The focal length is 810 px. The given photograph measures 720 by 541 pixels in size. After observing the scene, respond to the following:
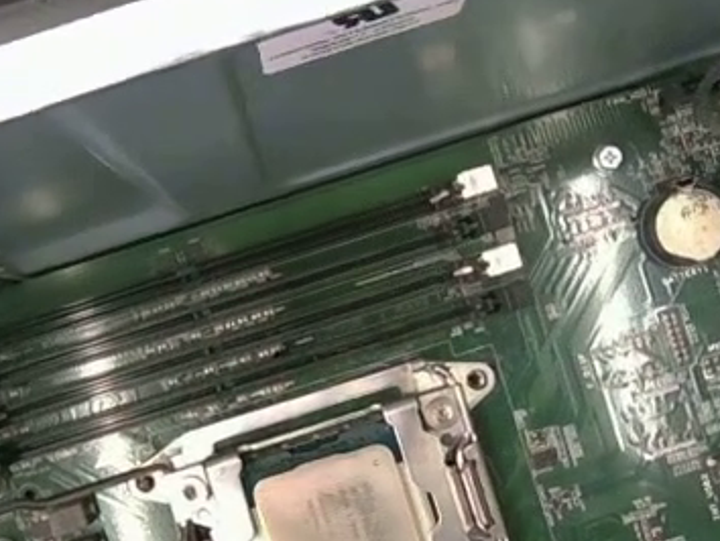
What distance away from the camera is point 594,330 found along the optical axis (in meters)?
0.22

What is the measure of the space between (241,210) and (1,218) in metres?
0.07

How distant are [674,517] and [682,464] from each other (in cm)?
1.4

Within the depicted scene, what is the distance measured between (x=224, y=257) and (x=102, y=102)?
11.1 centimetres

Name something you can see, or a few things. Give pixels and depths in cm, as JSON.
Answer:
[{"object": "cpu", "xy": [340, 525], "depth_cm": 20.8}, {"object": "thin lever rod", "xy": [76, 487], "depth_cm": 21.2}]

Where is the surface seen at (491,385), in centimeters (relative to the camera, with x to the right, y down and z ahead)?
(3.5, 3.1, 22.1)

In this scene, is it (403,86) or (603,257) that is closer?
(403,86)

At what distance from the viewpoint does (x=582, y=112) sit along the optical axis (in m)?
0.23

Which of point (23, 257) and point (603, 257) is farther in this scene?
point (603, 257)

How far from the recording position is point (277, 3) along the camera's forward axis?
7.3 cm

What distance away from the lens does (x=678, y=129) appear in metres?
0.23

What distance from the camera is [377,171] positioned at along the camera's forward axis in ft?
0.73

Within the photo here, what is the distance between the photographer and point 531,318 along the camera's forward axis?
223mm

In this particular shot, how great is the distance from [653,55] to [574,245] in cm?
5.2

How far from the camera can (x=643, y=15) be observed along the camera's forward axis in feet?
0.53

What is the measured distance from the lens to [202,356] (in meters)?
0.21

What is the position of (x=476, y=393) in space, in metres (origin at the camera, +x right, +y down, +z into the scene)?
(0.031, 0.033, 0.220)

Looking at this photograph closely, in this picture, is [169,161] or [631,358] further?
[631,358]
